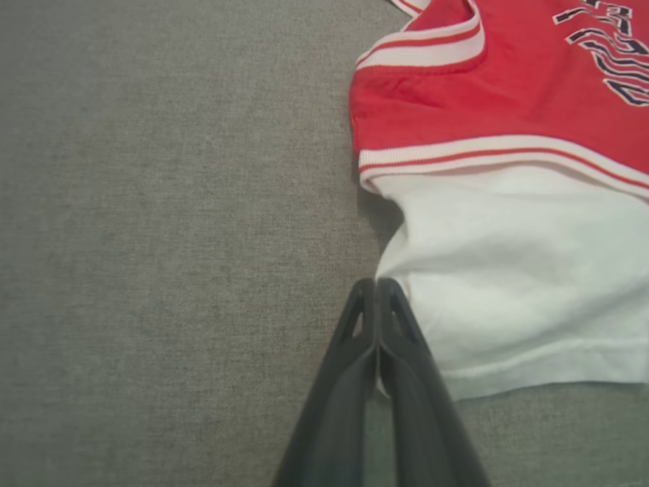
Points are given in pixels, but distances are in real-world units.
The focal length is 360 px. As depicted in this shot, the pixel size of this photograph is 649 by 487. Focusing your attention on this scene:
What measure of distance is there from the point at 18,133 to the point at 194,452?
0.552 ft

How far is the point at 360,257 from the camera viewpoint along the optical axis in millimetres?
150

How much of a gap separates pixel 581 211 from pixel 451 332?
0.07 meters

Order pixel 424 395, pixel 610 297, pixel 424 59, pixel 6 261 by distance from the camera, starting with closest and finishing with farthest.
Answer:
1. pixel 424 395
2. pixel 610 297
3. pixel 6 261
4. pixel 424 59

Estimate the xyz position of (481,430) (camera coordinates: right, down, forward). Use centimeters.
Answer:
(5.7, 6.9, 12.2)

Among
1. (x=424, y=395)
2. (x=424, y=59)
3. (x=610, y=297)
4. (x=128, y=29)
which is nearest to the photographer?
(x=424, y=395)

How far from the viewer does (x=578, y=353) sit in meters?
0.12

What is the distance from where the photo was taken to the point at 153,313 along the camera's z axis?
0.473 feet

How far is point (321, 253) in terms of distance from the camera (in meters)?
0.15

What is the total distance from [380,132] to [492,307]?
3.59 inches

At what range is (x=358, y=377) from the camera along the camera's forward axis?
0.07 metres

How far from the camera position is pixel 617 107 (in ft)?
0.57

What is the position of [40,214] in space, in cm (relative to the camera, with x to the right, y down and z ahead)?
(-11.6, -1.2, 16.5)

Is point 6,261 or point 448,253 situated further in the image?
point 6,261

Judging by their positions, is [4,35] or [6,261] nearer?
[6,261]

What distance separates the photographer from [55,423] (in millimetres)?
131

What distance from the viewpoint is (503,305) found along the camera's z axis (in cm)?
11.6

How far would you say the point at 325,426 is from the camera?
0.06m

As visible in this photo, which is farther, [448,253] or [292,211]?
[292,211]

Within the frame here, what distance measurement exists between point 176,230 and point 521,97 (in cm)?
17.9

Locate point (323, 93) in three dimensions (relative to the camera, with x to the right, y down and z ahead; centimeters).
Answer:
(0.0, -7.8, 19.5)

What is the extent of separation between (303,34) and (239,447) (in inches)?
8.60
